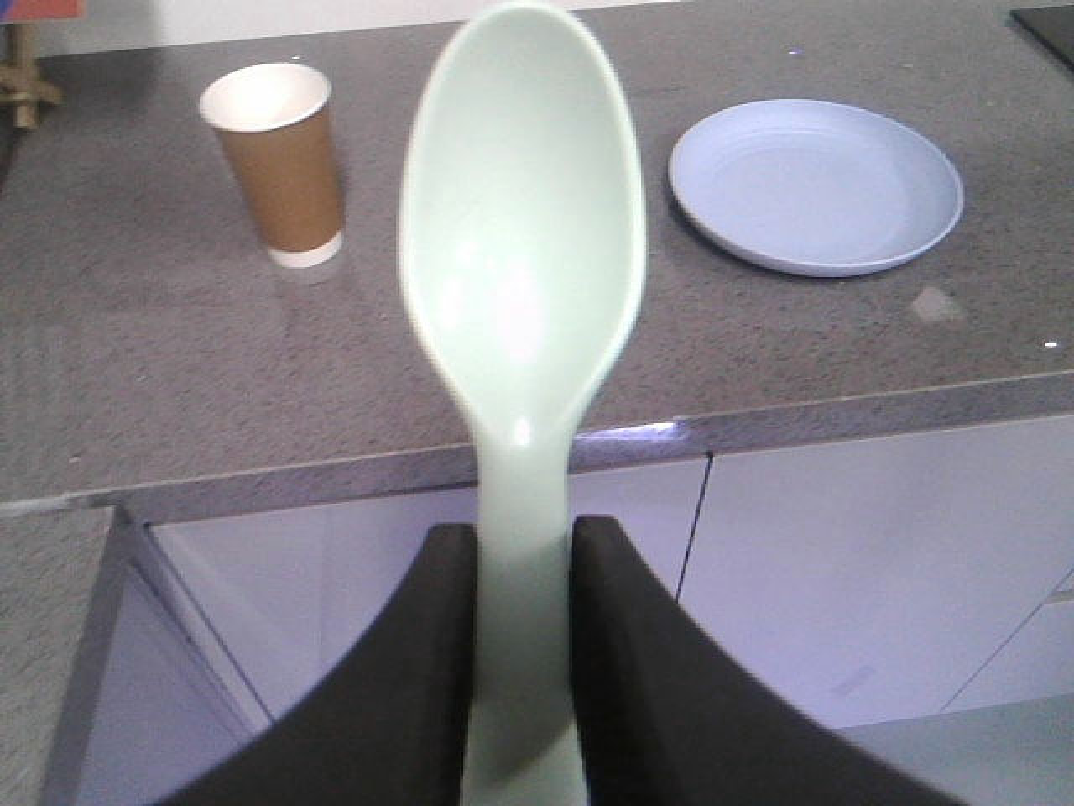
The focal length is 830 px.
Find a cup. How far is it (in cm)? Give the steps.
Location: (265, 109)
Edge pixels: (261, 64), (281, 266)
Size in the image = sqrt((281 - 261)^2 + (266 - 64)^2) = 203 px
True size: about 14.7 cm
Distance = focal length * true size / size in the image = 830 * 14.7 / 203 = 60.1 cm
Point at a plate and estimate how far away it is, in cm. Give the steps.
Location: (814, 188)
Edge pixels: (673, 188), (962, 188)
Size in the image = 962 - 673 = 289 px
True size: about 21.8 cm
Distance = focal length * true size / size in the image = 830 * 21.8 / 289 = 62.6 cm
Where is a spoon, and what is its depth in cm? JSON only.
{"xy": [524, 200], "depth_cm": 13.6}
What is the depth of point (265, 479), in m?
0.525
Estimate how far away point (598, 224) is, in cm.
13.6
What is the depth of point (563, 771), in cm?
11.3
